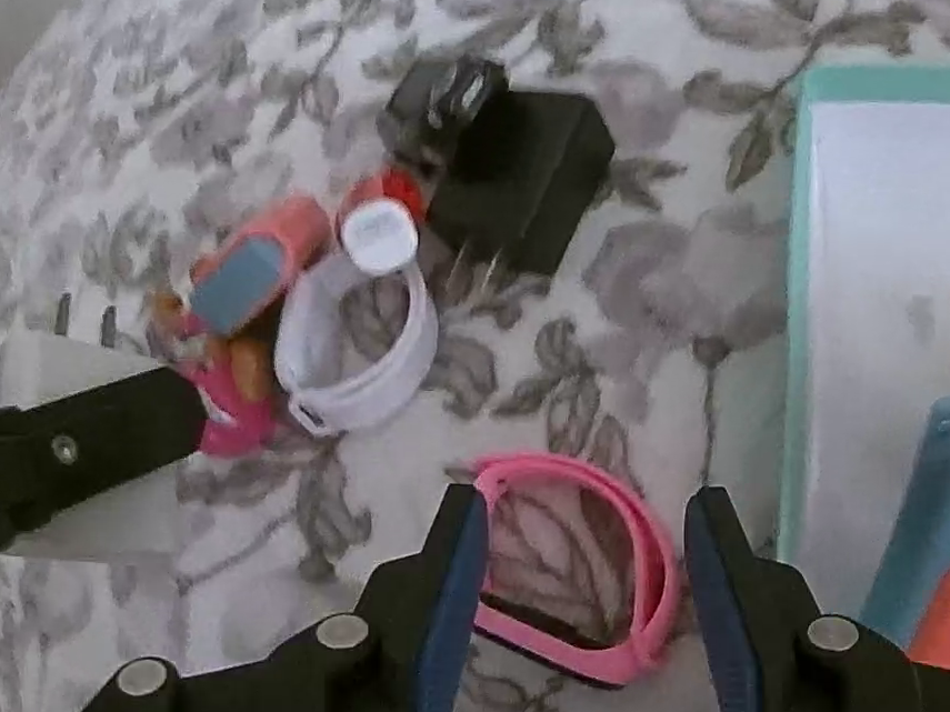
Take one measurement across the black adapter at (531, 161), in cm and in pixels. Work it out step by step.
True size ≈ 5.7 cm
Endpoints: (484, 260), (564, 93)
Size in the image = √((564 − 484)² + (260 − 93)²) = 185 px
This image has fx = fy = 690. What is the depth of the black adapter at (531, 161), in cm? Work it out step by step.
Depth = focal length × true size / size in the image = 690 × 5.7 / 185 = 21.3 cm
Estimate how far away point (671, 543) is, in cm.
16.3
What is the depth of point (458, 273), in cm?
22.0
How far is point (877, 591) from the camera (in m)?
0.12
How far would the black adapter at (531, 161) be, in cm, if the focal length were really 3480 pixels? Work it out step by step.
Depth = focal length × true size / size in the image = 3480 × 5.7 / 185 = 107.2 cm
